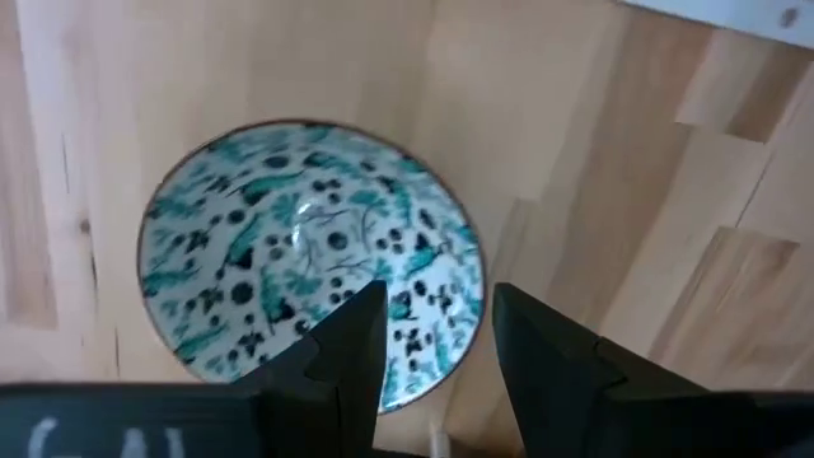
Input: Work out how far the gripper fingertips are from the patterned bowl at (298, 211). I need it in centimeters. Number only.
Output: 9.3
